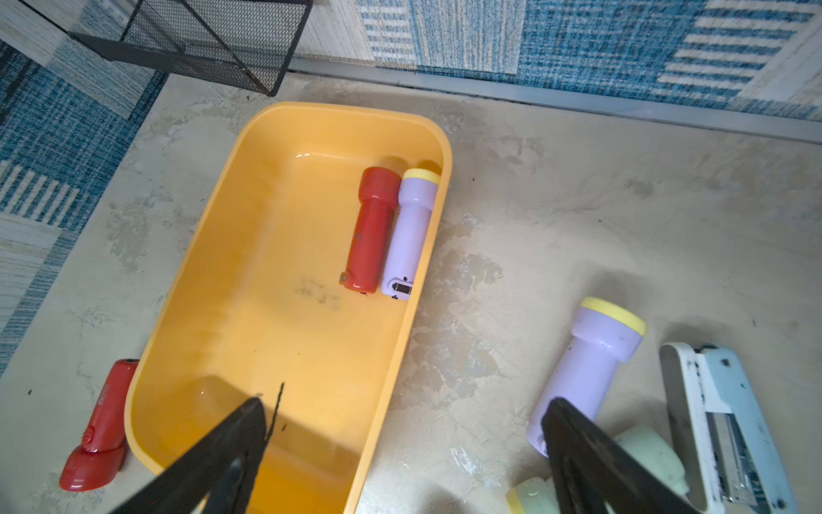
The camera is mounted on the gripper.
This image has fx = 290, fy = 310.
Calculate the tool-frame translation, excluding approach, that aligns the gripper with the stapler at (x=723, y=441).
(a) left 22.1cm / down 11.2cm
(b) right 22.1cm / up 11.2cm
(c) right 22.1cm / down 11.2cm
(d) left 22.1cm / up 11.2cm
(c) right 22.1cm / down 11.2cm
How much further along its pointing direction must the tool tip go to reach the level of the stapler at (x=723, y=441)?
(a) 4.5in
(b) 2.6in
(b) 2.6in
